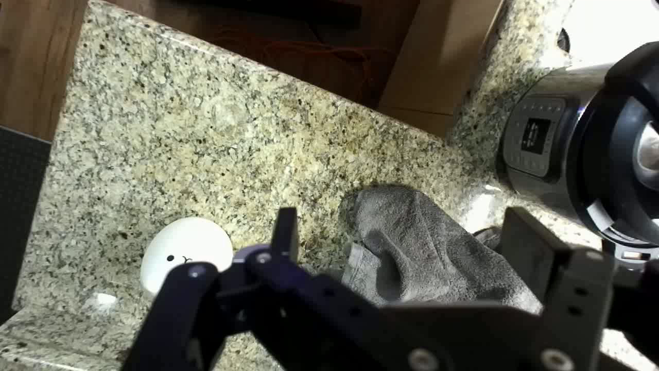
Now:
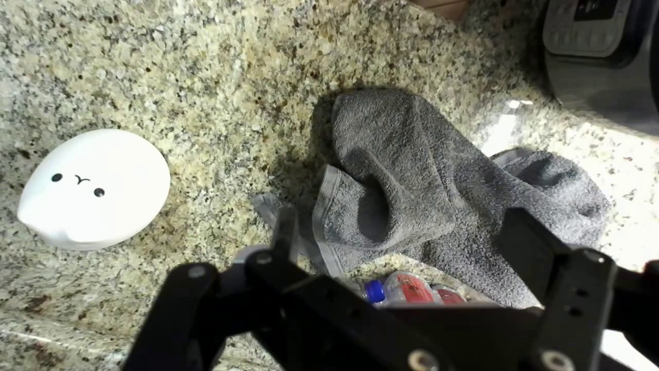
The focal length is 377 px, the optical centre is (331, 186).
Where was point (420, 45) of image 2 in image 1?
[418, 155]
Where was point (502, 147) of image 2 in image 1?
[481, 226]
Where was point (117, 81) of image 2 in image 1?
[200, 182]
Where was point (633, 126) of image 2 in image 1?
[572, 219]
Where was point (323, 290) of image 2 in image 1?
on the gripper
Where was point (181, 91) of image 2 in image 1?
[245, 189]
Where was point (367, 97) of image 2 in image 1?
[381, 193]
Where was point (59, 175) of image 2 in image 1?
[172, 256]
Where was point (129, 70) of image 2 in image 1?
[209, 174]
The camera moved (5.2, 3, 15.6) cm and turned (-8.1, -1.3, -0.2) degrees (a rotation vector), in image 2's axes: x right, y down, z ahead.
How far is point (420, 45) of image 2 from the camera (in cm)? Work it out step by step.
In image 1: (418, 155)
Lens distortion: small
Corrected for the turn = (418, 155) rotated by (8.1, 1.3, 0.2) degrees = (429, 100)
Parallax in y = 100 - 45 = 55 px
Pixels from centre = 100 - 186 = -86 px
Depth = (focal length * move down - pixels from centre * move ahead) / parallax = (377 * 3 - (-86) * 15.6) / 55 = (1131 - (-1341.6)) / 55 = 2472.6 / 55 = 45.0 cm
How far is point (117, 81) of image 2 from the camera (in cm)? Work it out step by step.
In image 1: (200, 182)
Lens distortion: small
Corrected for the turn = (200, 182) rotated by (8.1, 1.3, 0.2) degrees = (208, 128)
Parallax in x = 208 - 117 = 91 px
Pixels from centre = 208 - 331 = -123 px
Depth = (focal length * move right - pixels from centre * move ahead) / parallax = (377 * 5.2 - (-123) * 15.6) / 91 = (1960.4 - (-1918.8)) / 91 = 3879.2 / 91 = 42.6 cm
